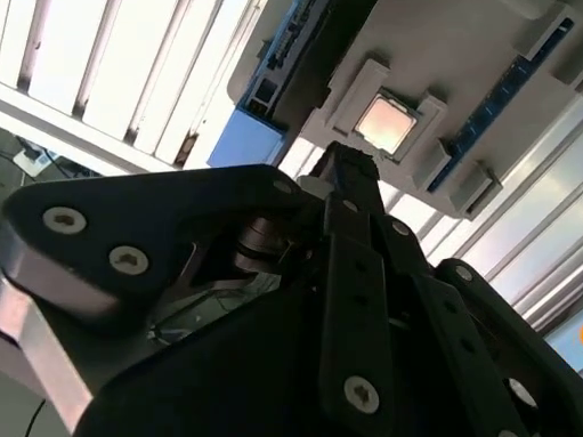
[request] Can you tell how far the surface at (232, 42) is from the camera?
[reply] About 30.1 cm.
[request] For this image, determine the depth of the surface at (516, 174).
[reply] About 33.7 cm.
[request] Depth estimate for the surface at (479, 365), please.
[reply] About 7.8 cm.
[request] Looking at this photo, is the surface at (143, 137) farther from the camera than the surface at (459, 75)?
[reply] Yes.
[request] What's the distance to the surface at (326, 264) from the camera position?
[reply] About 9.0 cm.
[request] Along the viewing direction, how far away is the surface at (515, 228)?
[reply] About 36.5 cm.
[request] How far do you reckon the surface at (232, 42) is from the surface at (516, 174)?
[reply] About 23.1 cm.
